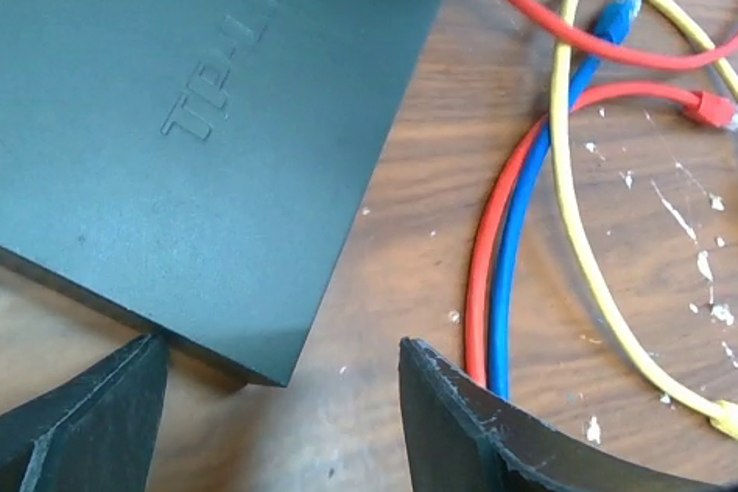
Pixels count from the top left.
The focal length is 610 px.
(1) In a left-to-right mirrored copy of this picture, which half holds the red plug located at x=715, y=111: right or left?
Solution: Left
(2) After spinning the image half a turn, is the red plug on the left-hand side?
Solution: Yes
